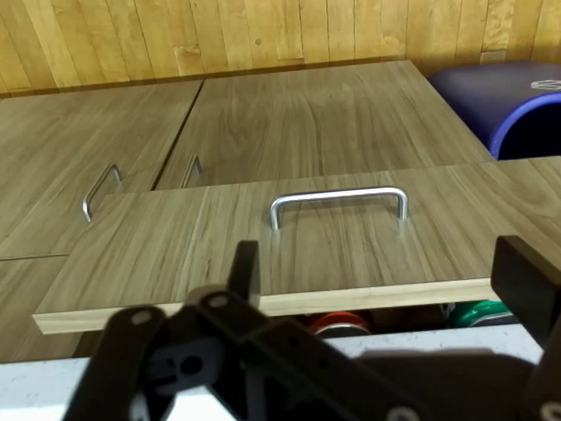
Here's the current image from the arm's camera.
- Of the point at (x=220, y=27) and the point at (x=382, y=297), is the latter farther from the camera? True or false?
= False.
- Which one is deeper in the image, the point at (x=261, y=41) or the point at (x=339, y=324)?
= point at (x=261, y=41)
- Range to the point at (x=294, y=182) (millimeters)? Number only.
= 390
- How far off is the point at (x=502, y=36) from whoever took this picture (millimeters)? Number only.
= 948
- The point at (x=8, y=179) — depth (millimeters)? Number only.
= 619
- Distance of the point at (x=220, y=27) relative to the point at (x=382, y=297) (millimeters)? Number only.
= 828
